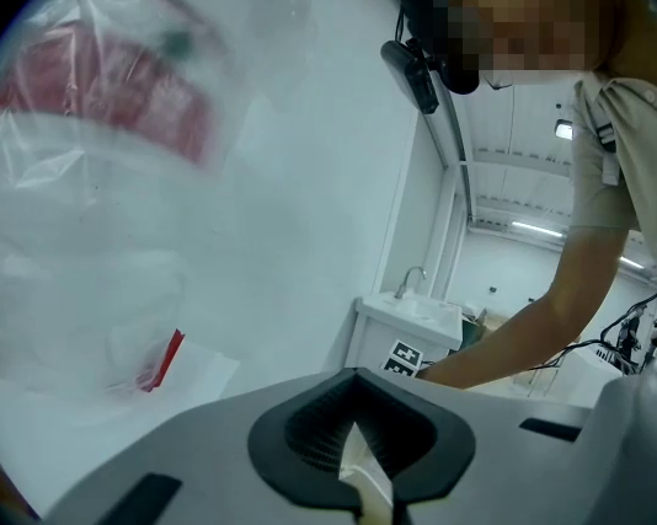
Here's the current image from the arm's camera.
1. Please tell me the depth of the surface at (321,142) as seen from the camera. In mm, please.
The surface at (321,142) sits about 548 millimetres away.
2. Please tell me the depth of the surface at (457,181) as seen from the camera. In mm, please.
The surface at (457,181) sits about 2511 millimetres away.
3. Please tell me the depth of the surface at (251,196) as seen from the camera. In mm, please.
The surface at (251,196) sits about 455 millimetres away.
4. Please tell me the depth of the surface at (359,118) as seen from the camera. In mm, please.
The surface at (359,118) sits about 621 millimetres away.
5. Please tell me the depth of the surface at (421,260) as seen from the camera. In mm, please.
The surface at (421,260) sits about 2233 millimetres away.
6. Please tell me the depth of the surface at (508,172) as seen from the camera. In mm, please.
The surface at (508,172) sits about 2118 millimetres away.
